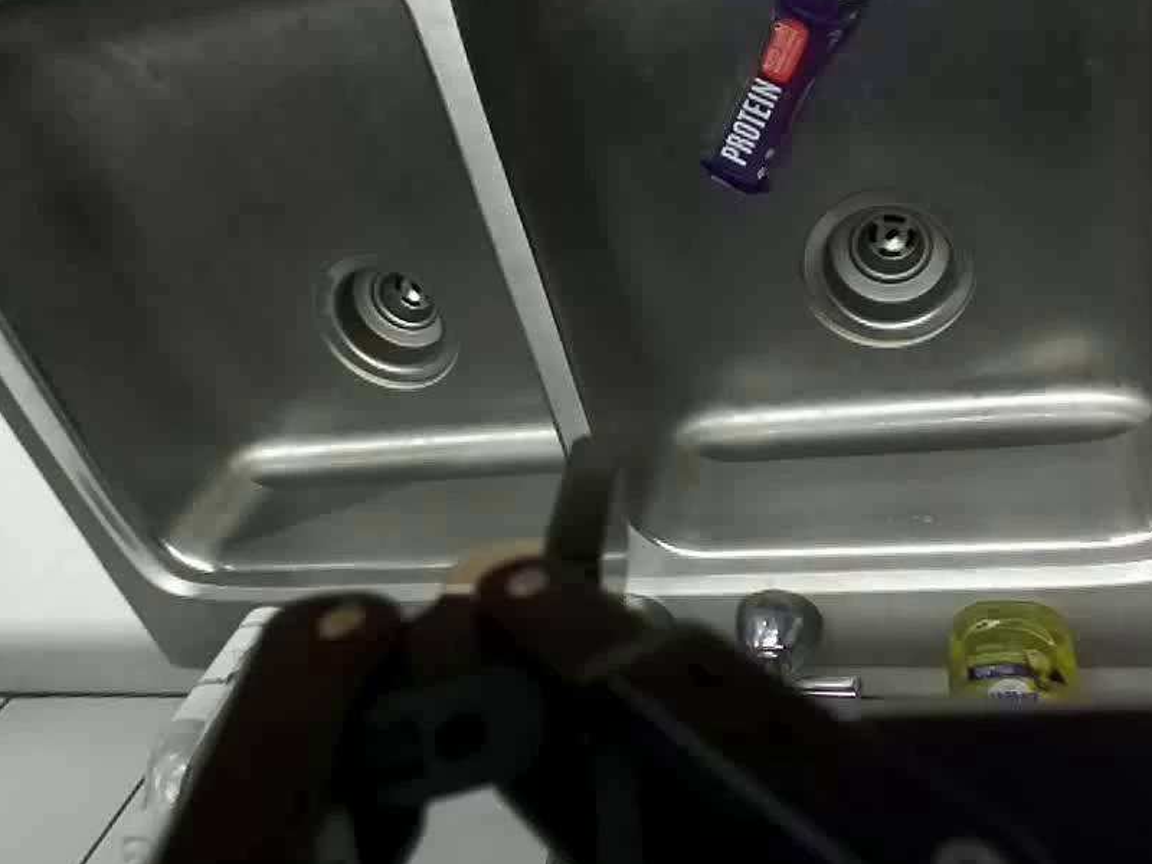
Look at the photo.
Does the drain at pixel (889, 280) measure less than 83 mm from side to side? Reply YES or NO. NO
How much distance separates the camera from the drain at pixel (889, 280)? No need to be exact. 688 mm
